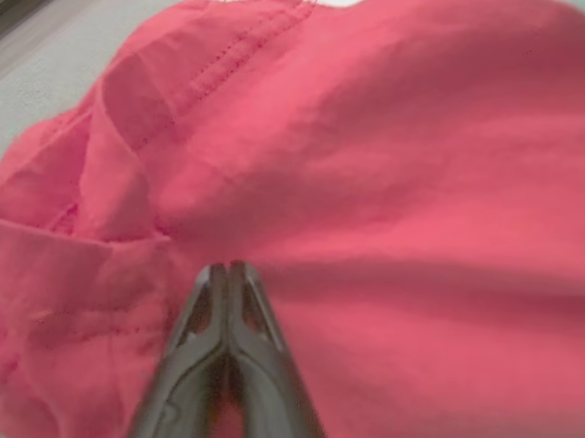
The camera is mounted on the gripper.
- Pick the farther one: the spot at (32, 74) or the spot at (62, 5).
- the spot at (62, 5)
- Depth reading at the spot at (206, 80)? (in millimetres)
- 114 millimetres
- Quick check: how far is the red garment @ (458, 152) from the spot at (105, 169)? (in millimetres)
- 79 millimetres
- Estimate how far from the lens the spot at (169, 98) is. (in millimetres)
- 111 millimetres
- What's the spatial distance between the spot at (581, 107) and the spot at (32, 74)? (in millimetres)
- 378 millimetres
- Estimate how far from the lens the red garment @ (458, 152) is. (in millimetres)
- 106 millimetres
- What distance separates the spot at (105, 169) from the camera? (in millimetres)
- 98 millimetres
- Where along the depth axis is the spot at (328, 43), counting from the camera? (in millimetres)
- 110 millimetres
